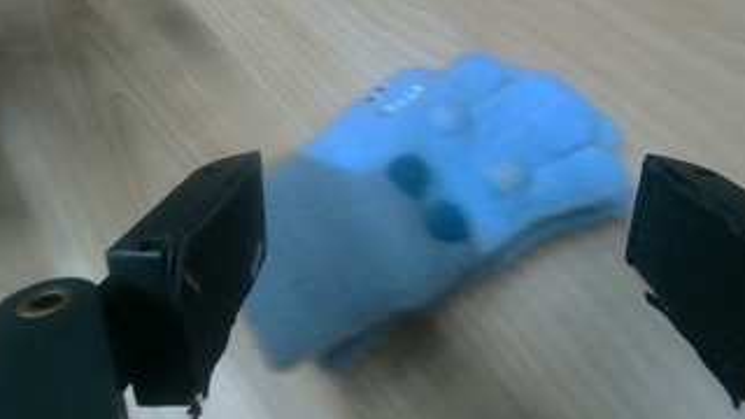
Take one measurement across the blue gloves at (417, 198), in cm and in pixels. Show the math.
True size ≈ 7.4 cm
Edges: (366, 97), (463, 286)
Apparent size = √((463 − 366)² + (286 − 97)²) = 212 px
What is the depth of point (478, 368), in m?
0.149
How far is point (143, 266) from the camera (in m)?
0.065
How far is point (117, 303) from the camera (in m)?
0.066
